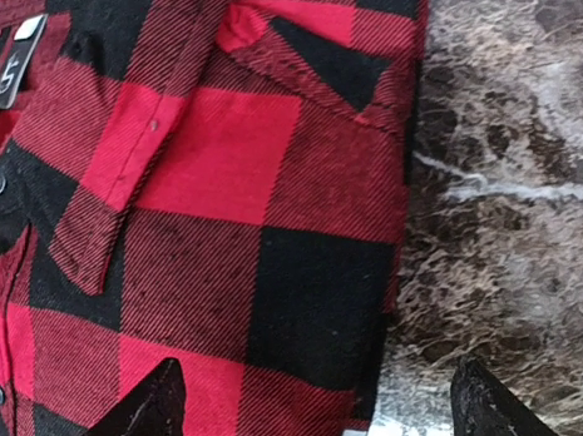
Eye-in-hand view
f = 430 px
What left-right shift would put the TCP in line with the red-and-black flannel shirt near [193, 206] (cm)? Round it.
3 centimetres to the left.
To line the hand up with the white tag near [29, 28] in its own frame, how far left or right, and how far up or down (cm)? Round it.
11 centimetres to the left, then 8 centimetres up.
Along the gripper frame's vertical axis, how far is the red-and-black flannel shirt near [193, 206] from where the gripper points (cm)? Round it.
3 centimetres up.
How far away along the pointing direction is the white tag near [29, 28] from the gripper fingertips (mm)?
Approx. 78 millimetres.
